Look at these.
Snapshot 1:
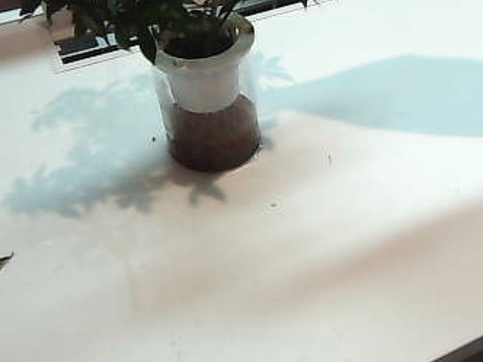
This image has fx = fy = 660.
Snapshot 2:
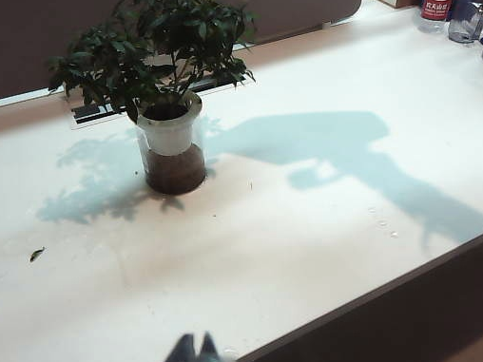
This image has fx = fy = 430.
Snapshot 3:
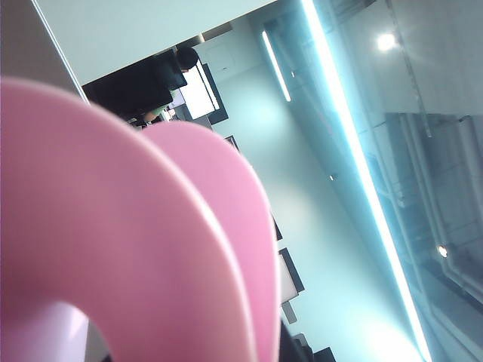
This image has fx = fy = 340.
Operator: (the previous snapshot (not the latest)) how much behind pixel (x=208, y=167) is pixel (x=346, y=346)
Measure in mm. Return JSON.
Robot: {"estimate_mm": 459}
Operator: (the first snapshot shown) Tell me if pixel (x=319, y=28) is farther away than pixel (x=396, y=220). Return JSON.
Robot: {"estimate": true}
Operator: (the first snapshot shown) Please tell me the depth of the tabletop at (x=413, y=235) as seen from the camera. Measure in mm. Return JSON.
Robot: {"estimate_mm": 621}
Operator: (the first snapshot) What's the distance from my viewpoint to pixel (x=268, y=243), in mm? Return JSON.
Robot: {"estimate_mm": 630}
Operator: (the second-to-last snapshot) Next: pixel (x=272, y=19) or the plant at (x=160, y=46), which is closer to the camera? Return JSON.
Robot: {"estimate": "plant at (x=160, y=46)"}
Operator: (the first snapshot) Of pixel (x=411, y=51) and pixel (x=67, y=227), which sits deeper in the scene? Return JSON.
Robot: {"estimate": "pixel (x=411, y=51)"}
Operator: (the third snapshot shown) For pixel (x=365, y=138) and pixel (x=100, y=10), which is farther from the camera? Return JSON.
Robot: {"estimate": "pixel (x=365, y=138)"}
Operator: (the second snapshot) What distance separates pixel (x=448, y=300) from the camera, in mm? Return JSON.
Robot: {"estimate_mm": 1309}
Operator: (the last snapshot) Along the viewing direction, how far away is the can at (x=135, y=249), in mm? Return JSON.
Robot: {"estimate_mm": 66}
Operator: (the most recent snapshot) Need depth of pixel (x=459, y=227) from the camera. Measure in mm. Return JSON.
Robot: {"estimate_mm": 3294}
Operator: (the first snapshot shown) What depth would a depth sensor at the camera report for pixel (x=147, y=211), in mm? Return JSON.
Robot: {"estimate_mm": 674}
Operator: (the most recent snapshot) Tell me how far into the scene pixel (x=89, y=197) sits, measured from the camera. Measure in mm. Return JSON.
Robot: {"estimate_mm": 66}
